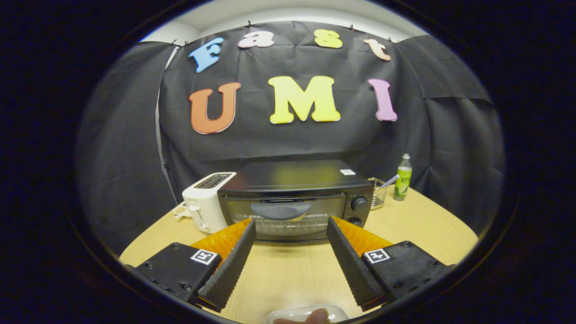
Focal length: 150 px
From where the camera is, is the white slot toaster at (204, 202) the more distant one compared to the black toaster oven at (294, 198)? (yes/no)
Yes.
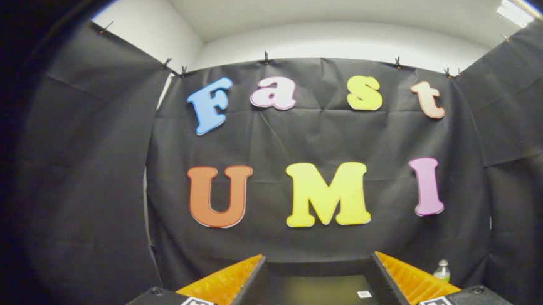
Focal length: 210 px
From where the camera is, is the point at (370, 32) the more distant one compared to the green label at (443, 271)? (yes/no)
Yes.
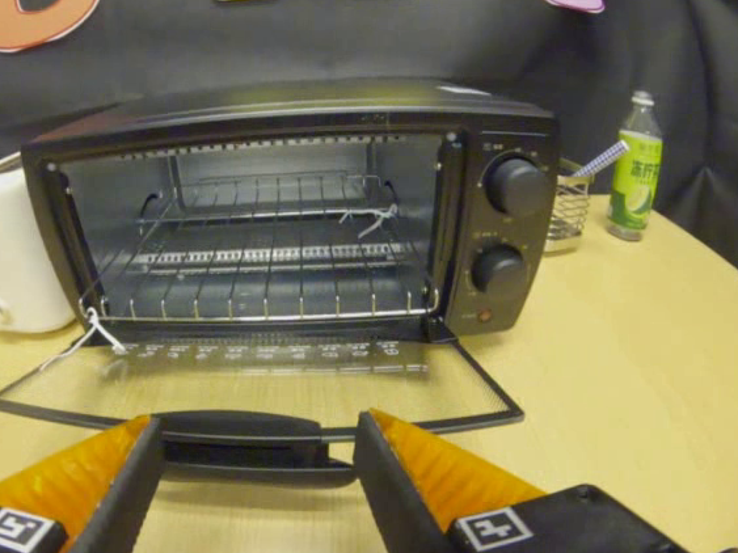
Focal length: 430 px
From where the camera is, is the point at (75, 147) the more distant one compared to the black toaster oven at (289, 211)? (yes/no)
No.
